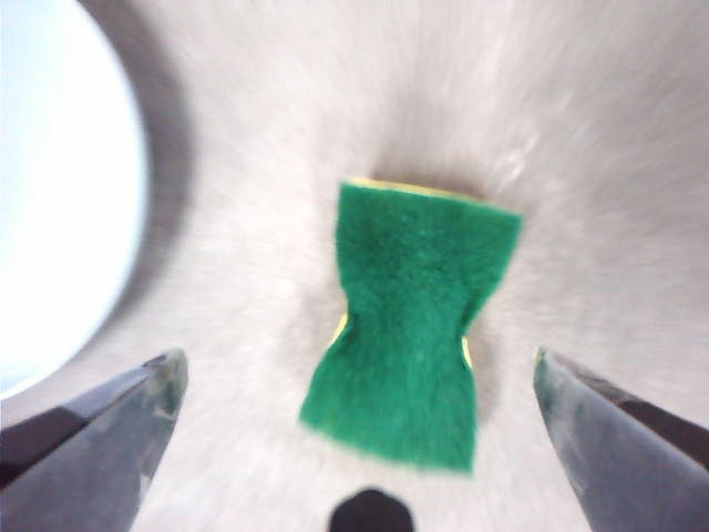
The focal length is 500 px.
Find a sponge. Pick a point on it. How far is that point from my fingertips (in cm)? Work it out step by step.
Where the fingertips would meet: at (362, 361), depth: about 13.4 cm
Sponge: at (424, 254), depth: about 17.1 cm
Forward = object depth - fingertip depth = 17.1 - 13.4 = 3.7 cm
Right of the fingertips: about 2.1 cm
Down from the fingertips: about -2.9 cm
Straight-line distance = sqrt(forward^2 + right^2 + down^2) = sqrt(3.7^2 + 2.1^2 + (-2.9)^2) = 5.1 cm
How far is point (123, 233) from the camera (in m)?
0.207
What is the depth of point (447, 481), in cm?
7.0
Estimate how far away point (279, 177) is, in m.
0.215
